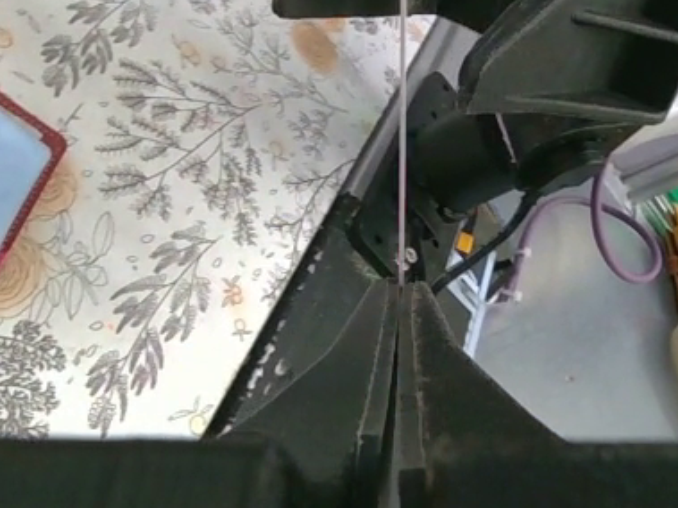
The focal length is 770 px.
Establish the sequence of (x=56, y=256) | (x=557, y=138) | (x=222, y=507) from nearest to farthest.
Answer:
(x=222, y=507) < (x=56, y=256) < (x=557, y=138)

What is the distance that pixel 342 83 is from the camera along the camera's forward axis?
1.606ft

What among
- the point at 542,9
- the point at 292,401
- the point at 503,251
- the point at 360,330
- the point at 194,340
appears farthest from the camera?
the point at 503,251

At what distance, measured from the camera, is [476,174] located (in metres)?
0.46

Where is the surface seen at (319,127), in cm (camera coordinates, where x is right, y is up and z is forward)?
(-1.1, 7.5, 45.6)

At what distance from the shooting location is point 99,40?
360mm

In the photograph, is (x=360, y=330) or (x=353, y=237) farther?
(x=353, y=237)

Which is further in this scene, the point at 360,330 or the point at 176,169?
the point at 176,169

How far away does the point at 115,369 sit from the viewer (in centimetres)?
31.0

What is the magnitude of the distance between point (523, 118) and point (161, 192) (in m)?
0.20

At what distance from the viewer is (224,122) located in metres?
0.40

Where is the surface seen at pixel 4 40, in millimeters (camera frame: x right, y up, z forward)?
(-137, 89, 324)

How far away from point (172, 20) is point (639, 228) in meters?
0.51

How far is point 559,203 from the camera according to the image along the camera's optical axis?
0.66 m

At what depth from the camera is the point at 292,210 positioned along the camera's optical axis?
415 mm

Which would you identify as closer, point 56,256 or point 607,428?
point 56,256

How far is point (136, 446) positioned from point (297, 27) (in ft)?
1.53

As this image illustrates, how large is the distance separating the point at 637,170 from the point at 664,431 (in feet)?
0.93

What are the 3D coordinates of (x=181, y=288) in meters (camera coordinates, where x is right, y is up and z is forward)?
(-0.068, -0.015, 0.346)

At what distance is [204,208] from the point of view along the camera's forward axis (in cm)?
37.0

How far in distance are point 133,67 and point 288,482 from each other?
0.36m

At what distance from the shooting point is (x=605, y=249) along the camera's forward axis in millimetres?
676

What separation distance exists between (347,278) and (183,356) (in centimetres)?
11.9
